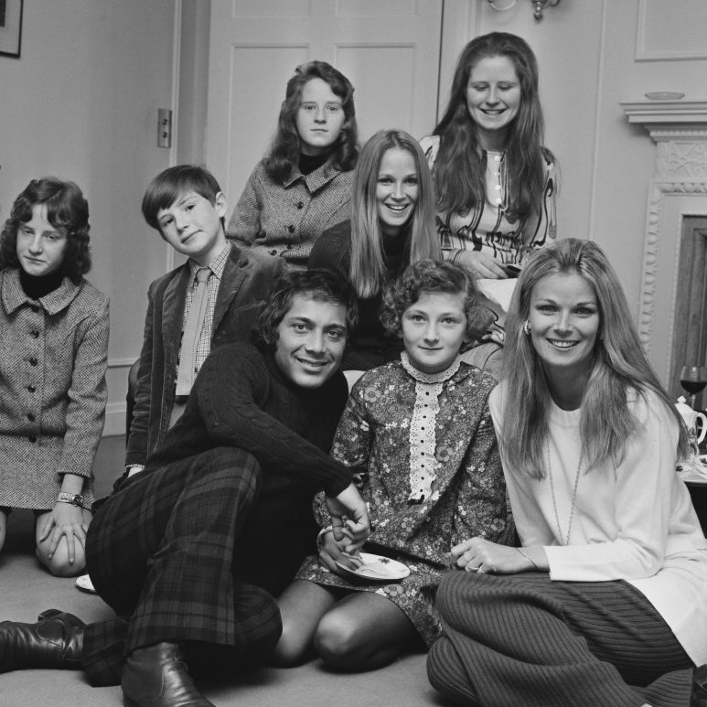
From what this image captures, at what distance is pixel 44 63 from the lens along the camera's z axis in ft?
16.4

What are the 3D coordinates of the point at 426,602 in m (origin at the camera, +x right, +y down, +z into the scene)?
(0.16, 0.53, 2.48)

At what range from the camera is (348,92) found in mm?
3453

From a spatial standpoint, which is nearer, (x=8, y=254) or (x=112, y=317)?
(x=8, y=254)

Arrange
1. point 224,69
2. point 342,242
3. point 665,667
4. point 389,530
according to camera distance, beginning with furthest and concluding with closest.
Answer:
point 224,69, point 342,242, point 389,530, point 665,667

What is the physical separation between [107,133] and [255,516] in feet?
10.9

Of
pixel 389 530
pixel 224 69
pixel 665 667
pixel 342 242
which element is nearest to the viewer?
pixel 665 667

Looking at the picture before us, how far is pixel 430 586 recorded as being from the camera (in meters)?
2.47

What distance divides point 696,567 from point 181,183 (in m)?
1.50

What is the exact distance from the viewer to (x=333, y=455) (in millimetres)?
2628

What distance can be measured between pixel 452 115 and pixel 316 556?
5.02ft

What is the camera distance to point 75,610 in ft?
9.06

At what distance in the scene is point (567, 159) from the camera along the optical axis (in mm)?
5048

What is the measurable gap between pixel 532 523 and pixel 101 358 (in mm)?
1378

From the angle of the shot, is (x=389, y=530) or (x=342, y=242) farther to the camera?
(x=342, y=242)

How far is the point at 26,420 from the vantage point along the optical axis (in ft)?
10.4

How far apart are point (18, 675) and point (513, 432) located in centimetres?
110

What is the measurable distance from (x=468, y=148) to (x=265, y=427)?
147 cm

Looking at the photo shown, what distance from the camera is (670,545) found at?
2293mm

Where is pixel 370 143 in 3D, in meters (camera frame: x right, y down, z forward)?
(0.04, -0.53, 2.96)

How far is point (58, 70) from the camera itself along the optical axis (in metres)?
5.08

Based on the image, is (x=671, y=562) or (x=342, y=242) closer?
(x=671, y=562)

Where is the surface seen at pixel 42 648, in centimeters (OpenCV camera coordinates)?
(-62, 59, 231)
